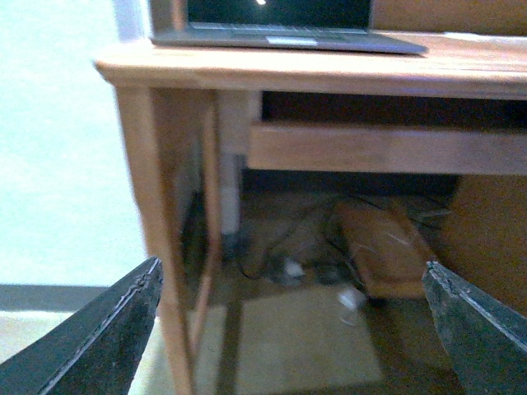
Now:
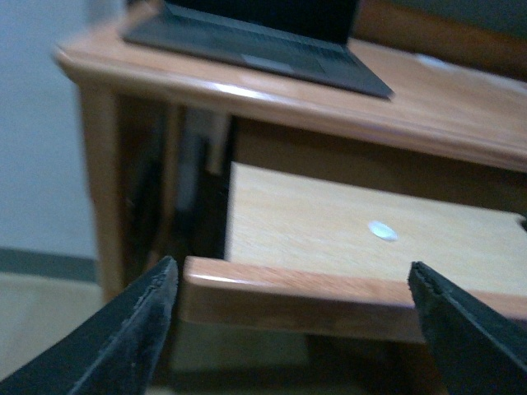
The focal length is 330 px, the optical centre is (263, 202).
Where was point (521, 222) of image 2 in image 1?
out of view
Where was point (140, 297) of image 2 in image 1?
on the gripper
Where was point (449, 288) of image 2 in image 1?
on the gripper
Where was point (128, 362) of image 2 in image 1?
on the gripper
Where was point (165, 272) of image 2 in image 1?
on the gripper
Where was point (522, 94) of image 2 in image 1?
out of view
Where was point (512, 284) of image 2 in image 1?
out of view
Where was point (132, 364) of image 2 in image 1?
on the gripper
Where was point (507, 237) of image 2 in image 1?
out of view
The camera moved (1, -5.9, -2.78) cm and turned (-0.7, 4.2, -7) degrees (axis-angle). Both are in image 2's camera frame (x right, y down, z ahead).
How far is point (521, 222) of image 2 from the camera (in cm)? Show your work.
Same point in image 1: out of view, so can't triangulate
Depth ≈ 40.1 cm
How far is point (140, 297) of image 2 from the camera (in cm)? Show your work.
Same point in image 1: it moves with the camera, so can't triangulate
Depth ≈ 7.8 cm
